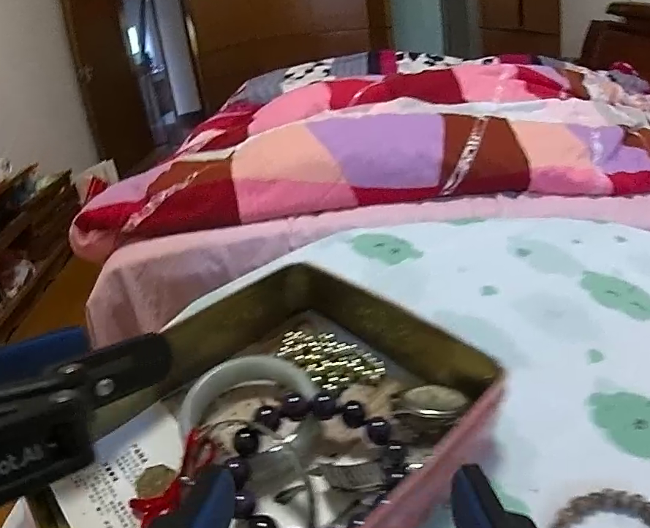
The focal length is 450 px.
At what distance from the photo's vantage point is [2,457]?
2.81 inches

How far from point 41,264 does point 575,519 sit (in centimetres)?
217.7

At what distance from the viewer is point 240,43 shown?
2.891 m

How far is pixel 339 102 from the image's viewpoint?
3.351 ft

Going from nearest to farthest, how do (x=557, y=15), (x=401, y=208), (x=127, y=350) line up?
(x=127, y=350) → (x=401, y=208) → (x=557, y=15)

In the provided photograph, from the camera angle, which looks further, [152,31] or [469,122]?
[152,31]

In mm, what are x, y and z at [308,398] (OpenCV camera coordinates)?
(-7, 60, 196)

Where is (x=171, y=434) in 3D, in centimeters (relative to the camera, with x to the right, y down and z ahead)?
(-8.2, 8.6, 21.3)

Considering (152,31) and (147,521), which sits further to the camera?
(152,31)

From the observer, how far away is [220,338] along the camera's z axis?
0.251 m

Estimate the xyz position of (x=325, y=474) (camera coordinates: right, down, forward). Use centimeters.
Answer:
(0.0, 9.4, 18.6)

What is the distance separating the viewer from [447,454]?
0.490ft

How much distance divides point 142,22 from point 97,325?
403.2 centimetres

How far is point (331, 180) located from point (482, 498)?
2.428 ft

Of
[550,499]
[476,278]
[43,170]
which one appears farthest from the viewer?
[43,170]

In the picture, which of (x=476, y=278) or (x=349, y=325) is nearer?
(x=349, y=325)

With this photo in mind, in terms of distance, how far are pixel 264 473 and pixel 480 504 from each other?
0.390ft

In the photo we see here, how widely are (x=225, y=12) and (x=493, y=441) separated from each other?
3.282 meters

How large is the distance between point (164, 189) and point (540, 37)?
315.4cm

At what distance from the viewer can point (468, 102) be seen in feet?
3.279

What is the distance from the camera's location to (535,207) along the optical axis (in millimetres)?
782

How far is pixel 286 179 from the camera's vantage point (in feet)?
2.635

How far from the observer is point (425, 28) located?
3503 mm
